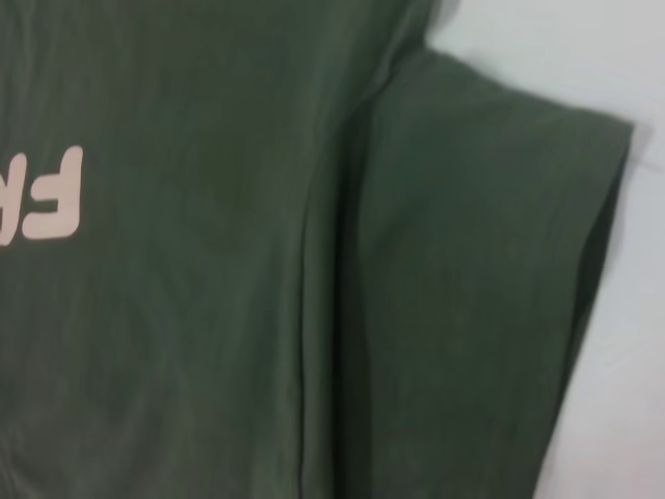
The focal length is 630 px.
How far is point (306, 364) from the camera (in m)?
0.257
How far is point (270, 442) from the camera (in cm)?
25.5
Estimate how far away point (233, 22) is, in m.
0.310
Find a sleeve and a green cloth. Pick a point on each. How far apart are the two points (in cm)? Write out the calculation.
Sleeve: pixel (476, 224), depth ≈ 24.8 cm
Green cloth: pixel (303, 250), depth ≈ 26.8 cm
Offset across the image ≈ 7.0 cm
Depth offset = 26.8 − 24.8 = 2.0 cm
Straight-line distance = √(offset across the image² + depth offset²) = √(7.0² + 2.0²) = 7.3 cm
